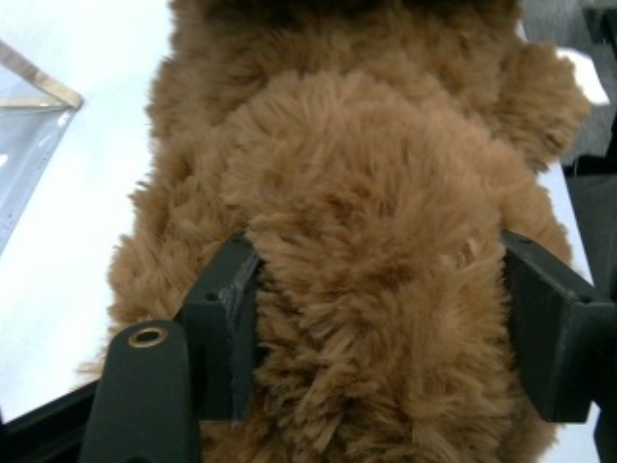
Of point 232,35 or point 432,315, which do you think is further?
point 232,35

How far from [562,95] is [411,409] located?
0.111m

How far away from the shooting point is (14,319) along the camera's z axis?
0.209 metres

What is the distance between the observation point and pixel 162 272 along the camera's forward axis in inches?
4.01

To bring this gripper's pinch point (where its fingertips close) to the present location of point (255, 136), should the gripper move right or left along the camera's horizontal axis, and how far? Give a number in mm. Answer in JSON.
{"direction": "left", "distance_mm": 31}

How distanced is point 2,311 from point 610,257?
373 millimetres

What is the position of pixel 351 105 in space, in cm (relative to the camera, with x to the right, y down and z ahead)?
(1.1, -3.1, 10.3)

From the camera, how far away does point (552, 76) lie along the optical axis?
12.9 cm

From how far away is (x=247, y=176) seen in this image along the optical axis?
98 millimetres

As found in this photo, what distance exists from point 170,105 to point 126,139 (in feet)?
0.442

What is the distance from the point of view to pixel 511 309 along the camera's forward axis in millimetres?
83

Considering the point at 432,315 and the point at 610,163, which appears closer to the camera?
the point at 432,315

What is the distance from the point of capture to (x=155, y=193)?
0.117 metres

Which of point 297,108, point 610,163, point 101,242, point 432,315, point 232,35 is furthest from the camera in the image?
point 610,163

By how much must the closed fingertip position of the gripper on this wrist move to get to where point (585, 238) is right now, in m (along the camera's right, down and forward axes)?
(0.189, -0.002, 0.185)

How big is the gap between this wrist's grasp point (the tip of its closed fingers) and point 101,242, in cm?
16.7

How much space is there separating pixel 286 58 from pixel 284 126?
3.8cm

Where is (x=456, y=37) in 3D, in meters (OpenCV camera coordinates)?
(0.047, -0.062, 0.129)

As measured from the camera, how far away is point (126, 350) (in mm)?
65

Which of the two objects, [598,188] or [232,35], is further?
[598,188]

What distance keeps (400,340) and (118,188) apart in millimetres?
207

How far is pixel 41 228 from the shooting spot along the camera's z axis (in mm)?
234

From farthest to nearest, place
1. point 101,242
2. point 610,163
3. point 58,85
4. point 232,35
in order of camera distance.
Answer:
1. point 610,163
2. point 58,85
3. point 101,242
4. point 232,35

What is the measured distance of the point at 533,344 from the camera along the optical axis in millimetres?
75

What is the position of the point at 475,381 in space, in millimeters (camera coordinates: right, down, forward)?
(32, 29, 78)

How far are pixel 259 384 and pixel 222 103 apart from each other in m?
0.085

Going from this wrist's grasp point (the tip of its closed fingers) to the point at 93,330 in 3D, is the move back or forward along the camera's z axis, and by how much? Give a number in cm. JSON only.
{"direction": "forward", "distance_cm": 8.7}
